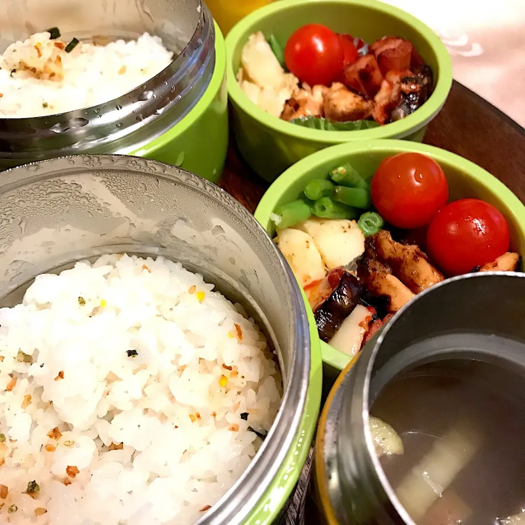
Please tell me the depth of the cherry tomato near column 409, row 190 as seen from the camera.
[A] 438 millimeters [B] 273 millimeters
B
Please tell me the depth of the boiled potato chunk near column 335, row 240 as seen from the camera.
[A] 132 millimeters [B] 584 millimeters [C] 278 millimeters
C
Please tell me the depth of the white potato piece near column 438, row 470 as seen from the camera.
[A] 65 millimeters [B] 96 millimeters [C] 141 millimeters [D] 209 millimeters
D
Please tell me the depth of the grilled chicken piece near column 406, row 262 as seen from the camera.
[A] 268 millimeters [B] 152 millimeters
A
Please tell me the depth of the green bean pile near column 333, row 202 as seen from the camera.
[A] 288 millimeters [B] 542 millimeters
A
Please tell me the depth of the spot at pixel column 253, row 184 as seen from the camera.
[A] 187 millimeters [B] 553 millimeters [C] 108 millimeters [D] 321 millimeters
D
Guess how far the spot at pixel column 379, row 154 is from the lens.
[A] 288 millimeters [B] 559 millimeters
A
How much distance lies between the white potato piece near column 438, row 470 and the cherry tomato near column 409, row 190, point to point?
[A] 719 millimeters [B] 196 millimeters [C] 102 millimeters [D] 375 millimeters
C
